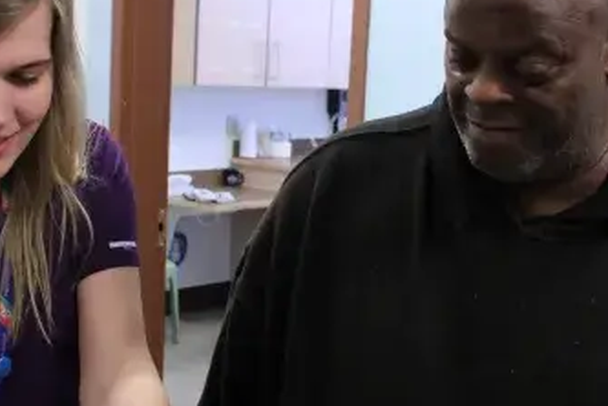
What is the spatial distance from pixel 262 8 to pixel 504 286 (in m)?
4.94

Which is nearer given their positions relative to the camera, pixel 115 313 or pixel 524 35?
pixel 524 35

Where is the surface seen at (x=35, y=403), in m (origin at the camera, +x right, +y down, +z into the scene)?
(-0.32, 0.24, 1.41)

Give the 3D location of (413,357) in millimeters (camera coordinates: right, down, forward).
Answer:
(112, 157, 1193)

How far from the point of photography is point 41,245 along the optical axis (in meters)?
1.38

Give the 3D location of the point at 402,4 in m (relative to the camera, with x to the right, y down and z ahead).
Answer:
(0.26, -0.53, 3.16)

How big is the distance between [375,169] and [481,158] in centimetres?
19

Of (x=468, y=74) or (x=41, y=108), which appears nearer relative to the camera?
(x=468, y=74)

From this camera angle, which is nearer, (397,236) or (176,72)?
(397,236)

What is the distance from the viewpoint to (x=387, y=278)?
123 centimetres

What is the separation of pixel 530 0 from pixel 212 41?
15.7 feet

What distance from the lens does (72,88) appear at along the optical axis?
4.56 ft

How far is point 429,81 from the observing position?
3.10m

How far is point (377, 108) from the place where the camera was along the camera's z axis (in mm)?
3256

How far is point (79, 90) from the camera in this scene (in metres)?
1.40

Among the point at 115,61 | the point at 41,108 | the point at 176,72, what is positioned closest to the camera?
the point at 41,108

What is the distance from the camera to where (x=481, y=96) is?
1072mm

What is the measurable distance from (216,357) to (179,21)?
174 inches

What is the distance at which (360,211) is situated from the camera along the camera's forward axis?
4.12 ft

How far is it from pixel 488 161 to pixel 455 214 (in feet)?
0.35

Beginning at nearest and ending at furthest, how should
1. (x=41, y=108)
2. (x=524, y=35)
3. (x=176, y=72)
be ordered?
(x=524, y=35)
(x=41, y=108)
(x=176, y=72)

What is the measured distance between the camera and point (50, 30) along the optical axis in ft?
4.37

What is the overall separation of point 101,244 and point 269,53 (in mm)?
4705
